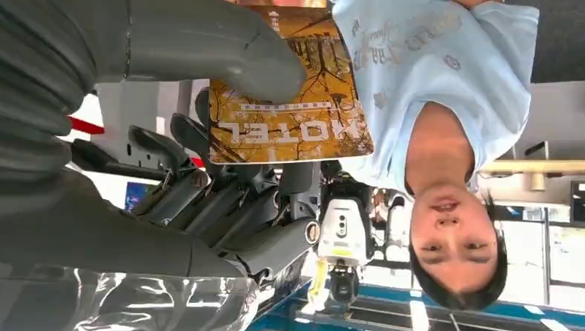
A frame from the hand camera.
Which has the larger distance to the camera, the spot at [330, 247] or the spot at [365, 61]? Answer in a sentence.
The more distant is the spot at [330, 247].
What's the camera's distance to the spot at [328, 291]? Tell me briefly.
Close to 189.0 centimeters.
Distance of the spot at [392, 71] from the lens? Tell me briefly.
Depth: 69.8 centimeters.
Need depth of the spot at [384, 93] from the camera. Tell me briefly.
Roughly 70.4 centimeters.
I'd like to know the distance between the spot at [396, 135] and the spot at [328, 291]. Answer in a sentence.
It's about 144.6 centimeters.
